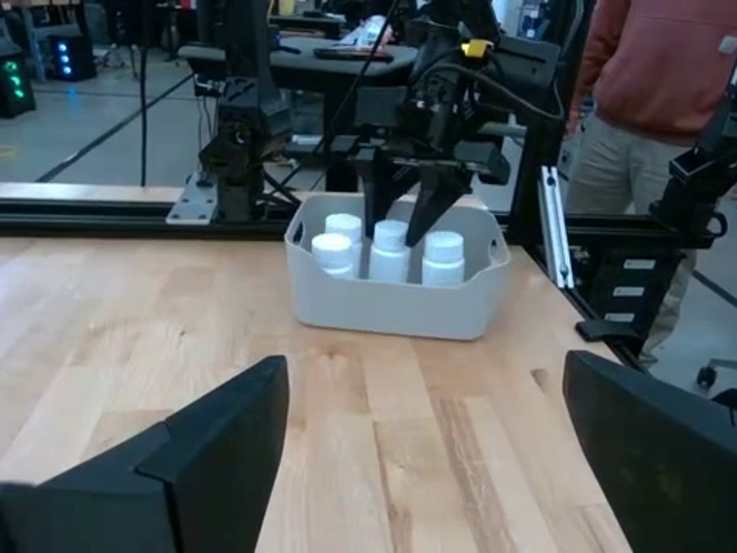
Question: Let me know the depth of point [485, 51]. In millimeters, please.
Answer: 428 mm

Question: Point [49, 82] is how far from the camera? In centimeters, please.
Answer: 511.1 cm

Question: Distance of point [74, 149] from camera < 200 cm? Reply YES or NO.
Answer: NO

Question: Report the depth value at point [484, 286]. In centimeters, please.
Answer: 41.5 cm

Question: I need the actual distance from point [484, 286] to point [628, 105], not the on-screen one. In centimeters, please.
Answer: 98.4 cm

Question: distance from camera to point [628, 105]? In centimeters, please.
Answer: 115.0 cm

